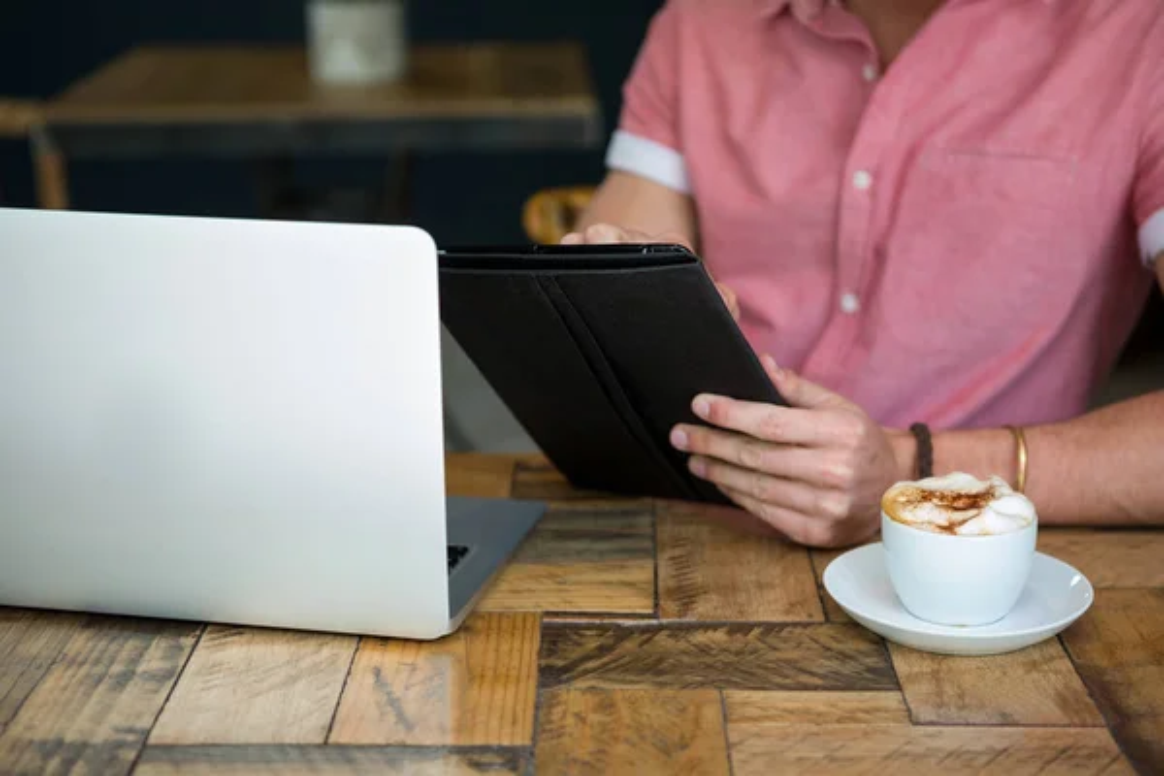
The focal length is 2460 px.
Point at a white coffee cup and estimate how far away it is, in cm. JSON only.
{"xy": [957, 571], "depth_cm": 141.1}
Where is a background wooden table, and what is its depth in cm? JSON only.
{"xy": [317, 113], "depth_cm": 304.6}
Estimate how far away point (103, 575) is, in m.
1.455
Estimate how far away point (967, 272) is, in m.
1.868
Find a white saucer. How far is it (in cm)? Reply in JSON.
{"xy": [1003, 635], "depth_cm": 140.9}
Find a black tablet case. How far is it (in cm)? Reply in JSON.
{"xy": [600, 354], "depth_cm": 155.8}
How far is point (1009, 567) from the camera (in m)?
1.414
